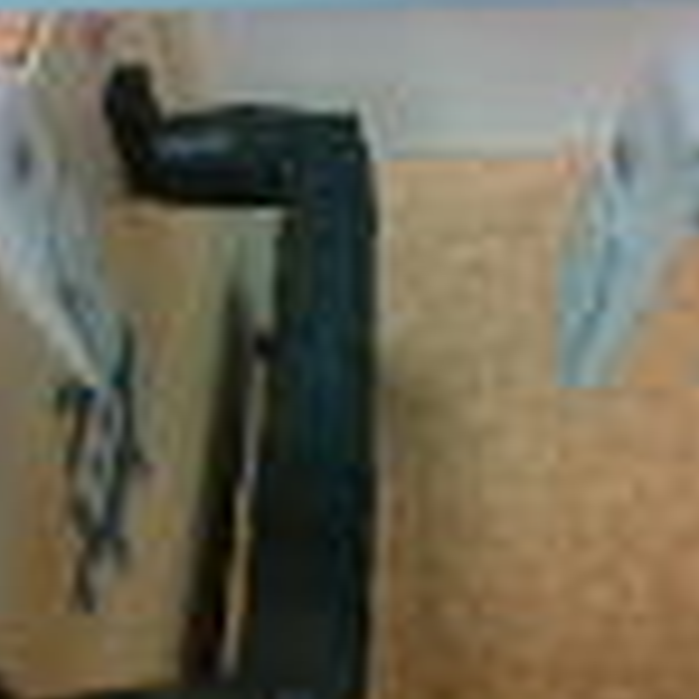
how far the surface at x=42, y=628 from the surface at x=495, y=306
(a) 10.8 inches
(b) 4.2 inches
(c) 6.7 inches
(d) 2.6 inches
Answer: a
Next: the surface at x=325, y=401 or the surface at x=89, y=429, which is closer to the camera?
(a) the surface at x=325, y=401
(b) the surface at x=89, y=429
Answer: a
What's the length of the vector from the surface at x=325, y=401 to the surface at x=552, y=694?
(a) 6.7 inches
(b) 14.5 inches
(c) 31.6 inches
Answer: a
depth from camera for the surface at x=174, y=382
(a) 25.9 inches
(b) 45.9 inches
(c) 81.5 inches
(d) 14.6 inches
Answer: d
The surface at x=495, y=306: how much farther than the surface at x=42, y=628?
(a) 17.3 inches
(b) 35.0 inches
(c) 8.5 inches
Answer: c
